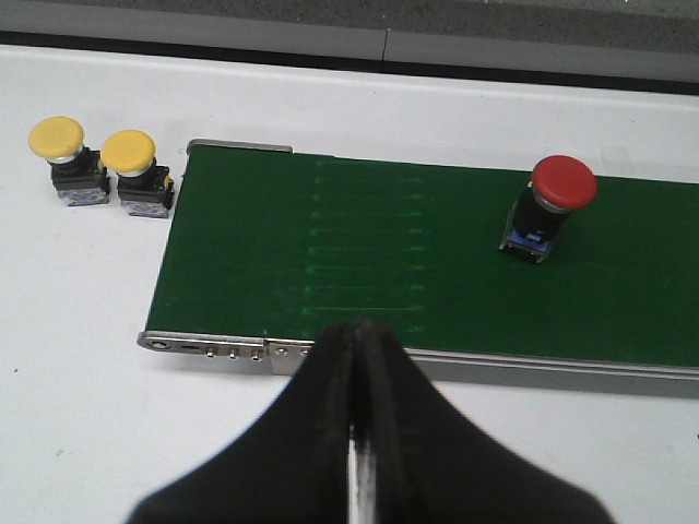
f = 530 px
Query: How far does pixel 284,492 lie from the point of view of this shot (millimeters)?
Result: 60 mm.
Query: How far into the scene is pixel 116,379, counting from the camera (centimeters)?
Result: 38.8 cm.
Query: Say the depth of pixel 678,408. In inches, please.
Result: 16.3 in.
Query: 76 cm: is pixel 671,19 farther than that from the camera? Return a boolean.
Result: False
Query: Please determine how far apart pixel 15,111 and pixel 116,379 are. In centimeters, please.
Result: 28.0 cm.
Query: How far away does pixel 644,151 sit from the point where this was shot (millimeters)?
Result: 535 mm.
